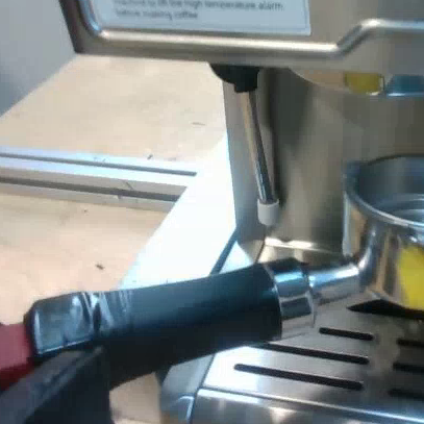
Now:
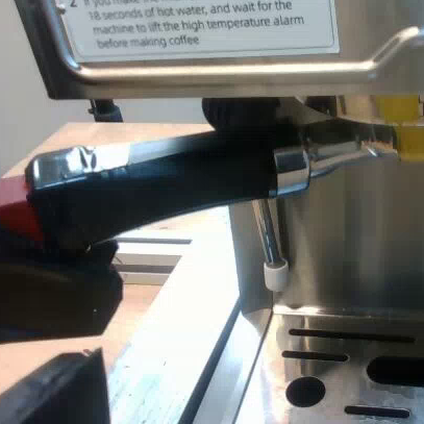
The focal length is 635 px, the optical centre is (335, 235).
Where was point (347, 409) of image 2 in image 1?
[321, 330]
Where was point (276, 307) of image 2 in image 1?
[268, 239]
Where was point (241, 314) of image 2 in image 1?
[236, 243]
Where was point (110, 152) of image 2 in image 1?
moved
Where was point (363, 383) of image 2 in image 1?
[337, 310]
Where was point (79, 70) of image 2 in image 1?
[101, 33]
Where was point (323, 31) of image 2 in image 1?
[298, 17]
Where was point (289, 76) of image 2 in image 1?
[271, 51]
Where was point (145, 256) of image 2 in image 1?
[154, 185]
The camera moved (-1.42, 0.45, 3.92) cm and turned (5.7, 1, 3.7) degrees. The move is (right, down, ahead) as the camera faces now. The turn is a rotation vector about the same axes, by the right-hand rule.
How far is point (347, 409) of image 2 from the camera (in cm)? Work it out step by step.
Same point in image 1: (321, 330)
Lens distortion: small
Without the rotation = (321, 330) rotated by (-5.7, -1, -3.7) degrees = (318, 397)
Disparity in x = 318 - 347 = -29 px
Pixels from centre = 318 - 335 = -17 px
Depth = (focal length * move right - pixels from centre * move ahead) / disparity = (635 * (-1.42) - (-17) * 3.92) / (-29) = (-901.7 - (-66.64)) / (-29) = -835.06 / (-29) = 28.8 cm
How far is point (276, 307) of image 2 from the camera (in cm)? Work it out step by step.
Same point in image 1: (268, 239)
Lens distortion: small
Without the rotation = (268, 239) rotated by (-5.7, -1, -3.7) degrees = (259, 307)
Disparity in x = 259 - 276 = -17 px
Pixels from centre = 259 - 335 = -76 px
Depth = (focal length * move right - pixels from centre * move ahead) / disparity = (635 * (-1.42) - (-76) * 3.92) / (-17) = (-901.7 - (-297.92)) / (-17) = -603.78 / (-17) = 35.5 cm
